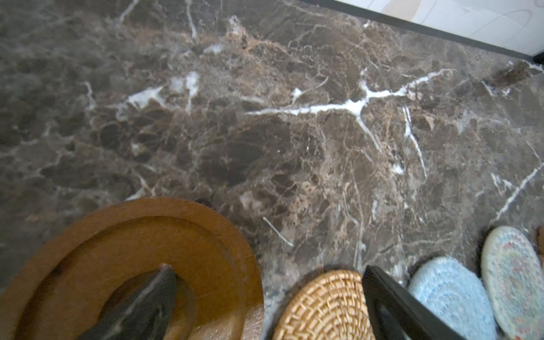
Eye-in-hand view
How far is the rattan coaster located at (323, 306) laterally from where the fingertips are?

To line the gripper up with the rattan coaster located at (323, 306), it needs to move 1.4 in right.

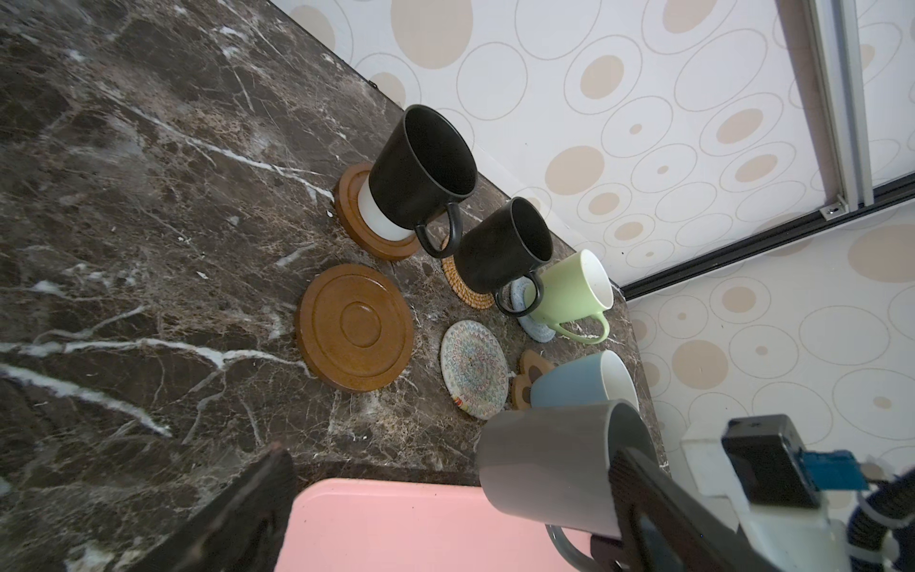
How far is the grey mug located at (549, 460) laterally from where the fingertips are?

To line the gripper up with the grey mug located at (549, 460), it needs to move 2.7 in right.

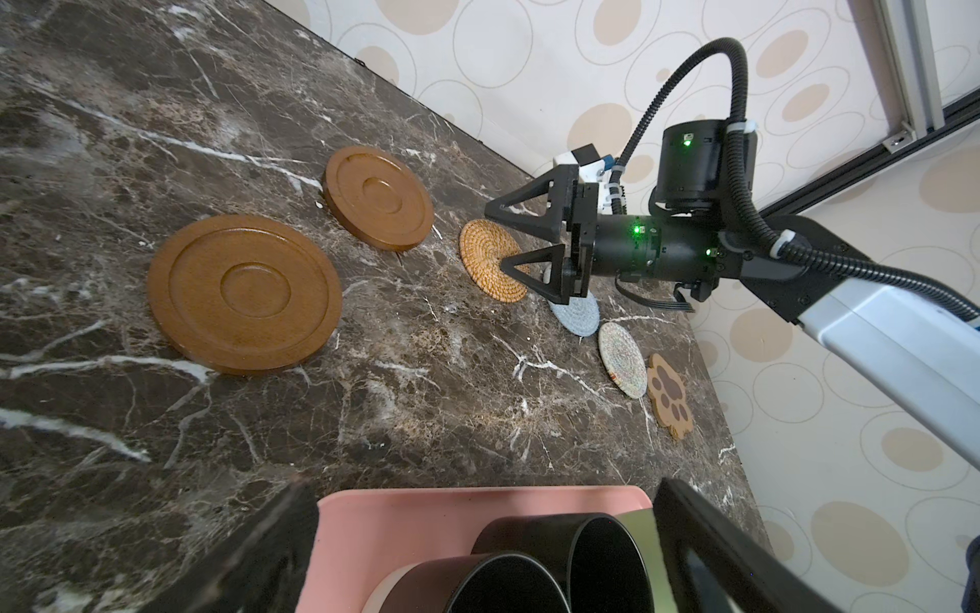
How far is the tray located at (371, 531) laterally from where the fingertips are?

To line the gripper up with the tray located at (371, 531), it needs to move 2.8 in left.

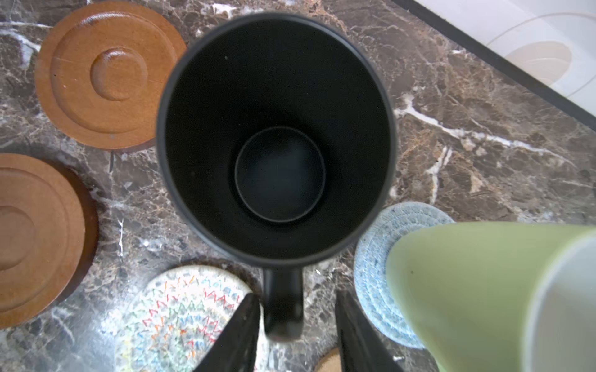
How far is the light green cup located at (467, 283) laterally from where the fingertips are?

To line the gripper up with the light green cup located at (467, 283), it needs to move 2.8 in right.

